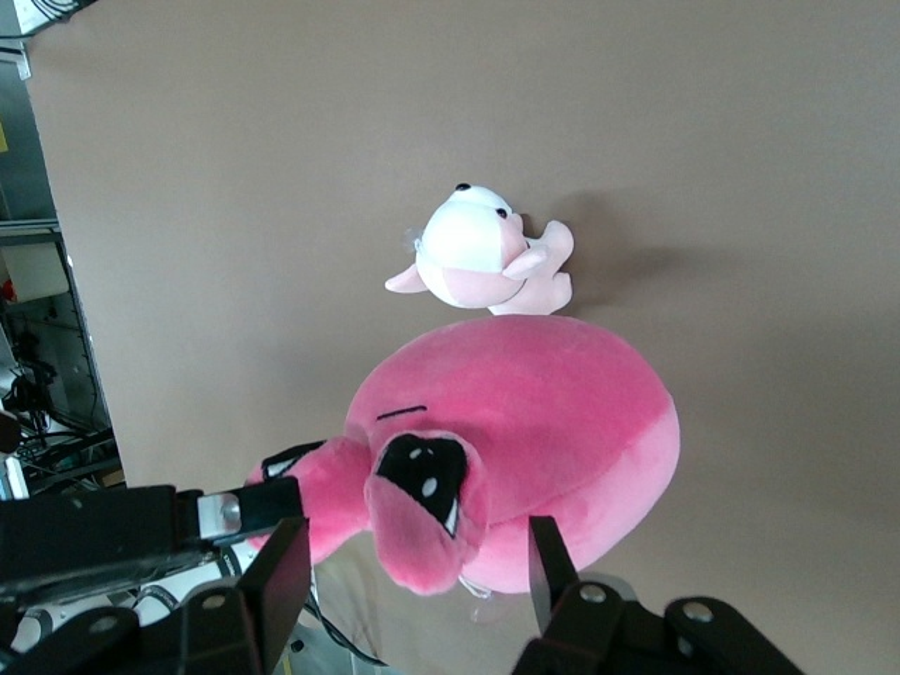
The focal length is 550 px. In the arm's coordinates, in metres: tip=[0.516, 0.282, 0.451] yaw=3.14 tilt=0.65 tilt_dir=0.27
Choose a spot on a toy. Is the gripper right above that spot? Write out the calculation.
Toy: pixel (536, 422)
Spot straight below the gripper: (478, 488)
Offset right in the picture ≈ 0.005 m
Offset up in the picture ≈ 0.013 m
Picture right, in the arm's axes = (cos(yaw), sin(yaw)) = (cos(3.14), sin(3.14)) = (-1.000, 0.002)
Picture up, in the arm's axes = (-sin(yaw), cos(yaw)) = (-0.002, -1.000)
Move = offset right × picture right + offset up × picture up = 0.005 × (-1.000, 0.002) + 0.013 × (-0.002, -1.000) = (-0.005, -0.013) m
New position = tip + move = (0.516, 0.282) + (-0.005, -0.013) = (0.511, 0.269) m
Length of the move = √((-0.005)² + (-0.013)²) = 0.014 m
Lined up (within 0.02 m)? 0.014 < 0.02, so yes
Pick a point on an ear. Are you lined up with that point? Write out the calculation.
Ear: pixel (414, 540)
Spot straight below the gripper: (478, 488)
Offset right in the picture ≈ -0.013 m
Offset up in the picture ≈ -0.014 m
Picture right, in the arm's axes = (cos(yaw), sin(yaw)) = (cos(3.14), sin(3.14)) = (-1.000, 0.002)
Picture up, in the arm's axes = (-sin(yaw), cos(yaw)) = (-0.002, -1.000)
Move = offset right × picture right + offset up × picture up = -0.013 × (-1.000, 0.002) + (-0.014) × (-0.002, -1.000) = (0.013, 0.014) m
New position = tip + move = (0.516, 0.282) + (0.013, 0.014) = (0.529, 0.296) m
Length of the move = √(0.013² + 0.014²) = 0.019 m
Lined up (within 0.02 m)? 0.019 < 0.02, so yes
